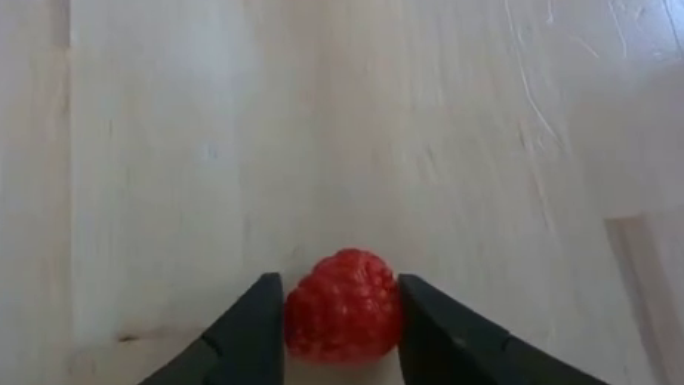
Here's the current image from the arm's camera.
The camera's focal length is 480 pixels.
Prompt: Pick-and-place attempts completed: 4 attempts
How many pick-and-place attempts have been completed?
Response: 4 attempts

Prompt: in the picture how much farther away the surface at 610,62 is than the small red berry at pixel 341,308
(in inches) Format: JSON
Response: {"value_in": 1.6}

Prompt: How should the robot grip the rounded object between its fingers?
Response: Gently, with light, even pressure.

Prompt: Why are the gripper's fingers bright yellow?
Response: They are black, not yellow.

Prompt: Which is nearer in depth, the surface at 521,262 or the surface at 265,327? Format: JSON
Response: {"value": "surface at 265,327"}

Prompt: Can you tell how far the surface at 31,233 is from the camera (inches)? Format: JSON
Response: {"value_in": 4.3}

Prompt: Give me the direct distance from the small red berry at pixel 341,308 to the surface at 627,134. (in inches) Format: JSON
Response: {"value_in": 3.6}

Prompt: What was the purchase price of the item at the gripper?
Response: The photo cannot show that.

